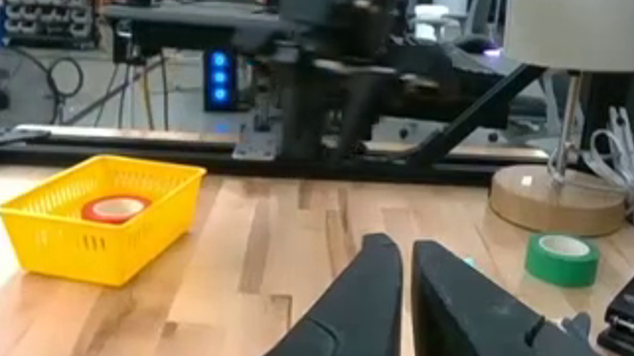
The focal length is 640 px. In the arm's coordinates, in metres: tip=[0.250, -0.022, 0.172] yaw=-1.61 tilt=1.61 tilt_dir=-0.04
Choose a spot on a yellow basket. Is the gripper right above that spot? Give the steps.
Yellow basket: pixel (72, 248)
Spot straight below the gripper: below the image
Error right in the image: about -0.203 m
Error up in the image: about 0.328 m
Image right, in the arm's axes = (cos(yaw), sin(yaw)) = (cos(-1.61), sin(-1.61)) = (-0.039, -0.999)
Image up, in the arm's axes = (-sin(yaw), cos(yaw)) = (0.999, -0.039)
Move = error right * image right + error up * image up = -0.203 * (-0.039, -0.999) + 0.328 * (0.999, -0.039) = (0.336, 0.190) m
Goal = tip + move = (0.250, -0.022) + (0.336, 0.190) = (0.586, 0.168) m
Distance to move = sqrt(0.336^2 + 0.190^2) = 0.386 m
Lined up (within 0.02 m)? 0.386 >= 0.02, so no
